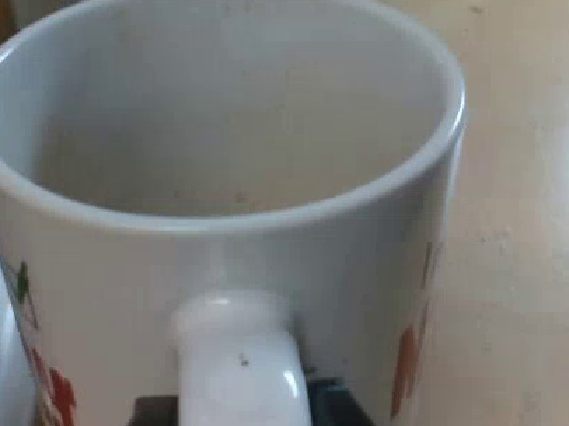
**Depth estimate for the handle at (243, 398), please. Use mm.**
Approximately 100 millimeters

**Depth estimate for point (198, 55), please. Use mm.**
Approximately 180 millimeters

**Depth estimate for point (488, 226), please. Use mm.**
Approximately 337 millimeters

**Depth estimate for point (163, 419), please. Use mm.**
Approximately 97 millimeters

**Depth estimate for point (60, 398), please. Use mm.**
Approximately 145 millimeters

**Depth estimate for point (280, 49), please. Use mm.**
Approximately 181 millimeters

